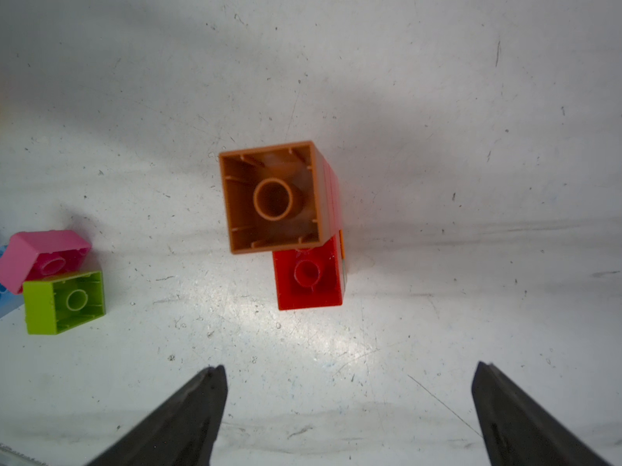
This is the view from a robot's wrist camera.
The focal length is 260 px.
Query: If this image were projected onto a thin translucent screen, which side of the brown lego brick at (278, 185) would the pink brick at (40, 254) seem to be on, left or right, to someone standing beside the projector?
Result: Left.
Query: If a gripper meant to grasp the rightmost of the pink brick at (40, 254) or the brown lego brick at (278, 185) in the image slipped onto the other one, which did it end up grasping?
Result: The pink brick.
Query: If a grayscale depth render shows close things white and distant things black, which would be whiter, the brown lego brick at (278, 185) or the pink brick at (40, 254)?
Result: The brown lego brick.
